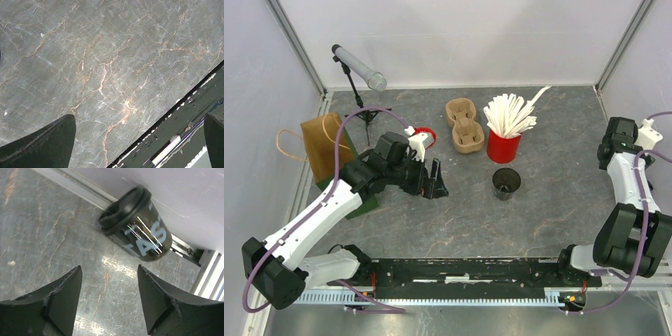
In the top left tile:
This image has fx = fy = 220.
Depth estimate for the black rail at pixel (187, 121), please. Give it in cm. Just the number. -> 40.2
depth of point (101, 65)
Give it in cm. Just the number. -> 32.7
Point (207, 107) and point (109, 18): which one is nearer to the camera? -> point (109, 18)
Kindly provide the distance between point (85, 108) and the black rail at pixel (187, 121). Give it in cm. Just the number. -> 19.8
How far from the camera would you say point (155, 2) is in cm? Just the number. -> 34.3
If you stretched a string from point (155, 2) straight to point (109, 18), how long would it be in cm? Just the number. -> 8.2
Find out if point (133, 112) is farther than 80 centimetres from the camera
Yes or no? -> No.
distance from camera to point (85, 108) in cm? Just the number. -> 32.7
